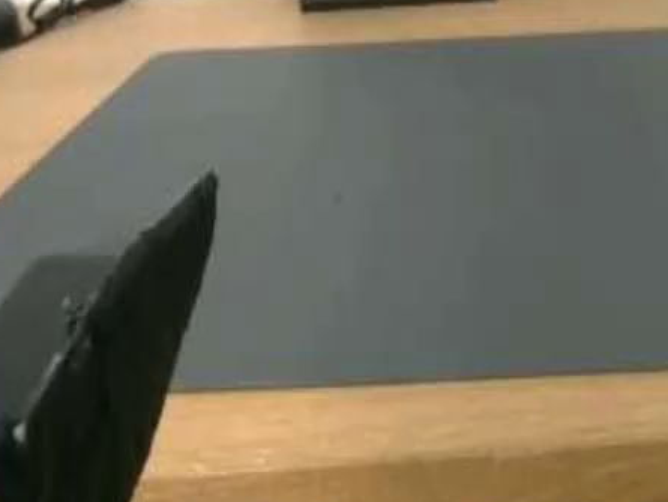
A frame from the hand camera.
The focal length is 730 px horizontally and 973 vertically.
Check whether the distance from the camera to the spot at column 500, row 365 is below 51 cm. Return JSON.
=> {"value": true}
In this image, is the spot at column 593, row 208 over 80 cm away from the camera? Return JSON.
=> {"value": false}
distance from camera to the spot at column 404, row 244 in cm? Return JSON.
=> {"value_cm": 34.7}
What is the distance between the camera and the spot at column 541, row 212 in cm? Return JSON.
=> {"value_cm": 35.5}
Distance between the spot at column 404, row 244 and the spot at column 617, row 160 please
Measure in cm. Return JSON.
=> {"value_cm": 13.6}
